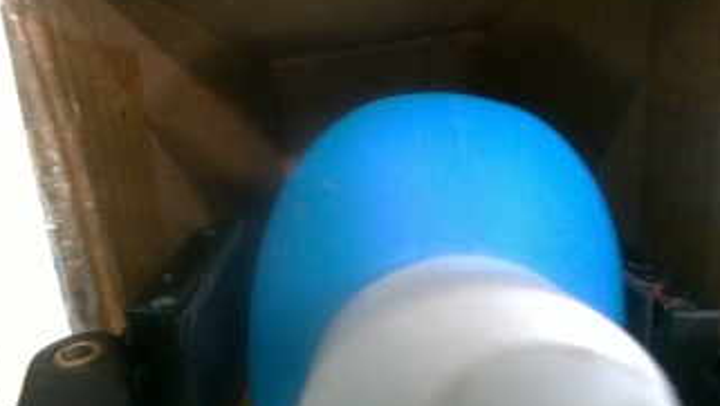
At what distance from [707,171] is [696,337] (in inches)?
1.13

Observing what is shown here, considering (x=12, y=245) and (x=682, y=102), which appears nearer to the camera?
(x=682, y=102)

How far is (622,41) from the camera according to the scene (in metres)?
0.101

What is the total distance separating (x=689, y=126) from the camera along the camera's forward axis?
3.25 inches

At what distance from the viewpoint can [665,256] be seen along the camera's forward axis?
0.263 ft

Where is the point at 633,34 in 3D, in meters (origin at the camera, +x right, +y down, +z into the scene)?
(0.053, -0.033, 0.096)

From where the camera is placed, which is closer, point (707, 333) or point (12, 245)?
point (707, 333)

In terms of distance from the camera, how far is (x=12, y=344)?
25.0 cm

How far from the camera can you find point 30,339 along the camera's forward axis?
0.249 metres

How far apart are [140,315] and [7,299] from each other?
0.245 meters

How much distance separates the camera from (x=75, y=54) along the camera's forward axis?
6.7 cm

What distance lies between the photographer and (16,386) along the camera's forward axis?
253mm

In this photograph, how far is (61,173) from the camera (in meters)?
0.063

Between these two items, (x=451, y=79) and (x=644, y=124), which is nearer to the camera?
(x=644, y=124)

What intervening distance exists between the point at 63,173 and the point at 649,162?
3.92 inches

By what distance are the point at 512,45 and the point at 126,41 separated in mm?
131

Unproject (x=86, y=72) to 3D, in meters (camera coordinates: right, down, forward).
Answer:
(-0.040, -0.019, 0.070)

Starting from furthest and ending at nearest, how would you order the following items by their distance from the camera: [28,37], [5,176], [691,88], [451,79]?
[5,176]
[451,79]
[691,88]
[28,37]

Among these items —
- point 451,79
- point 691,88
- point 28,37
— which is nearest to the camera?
point 28,37

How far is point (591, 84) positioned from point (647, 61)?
0.035 feet

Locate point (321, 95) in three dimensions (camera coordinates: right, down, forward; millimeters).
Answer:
(-17, -48, 216)

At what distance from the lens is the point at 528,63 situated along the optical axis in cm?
15.5

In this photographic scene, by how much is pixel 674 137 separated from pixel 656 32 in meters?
0.020
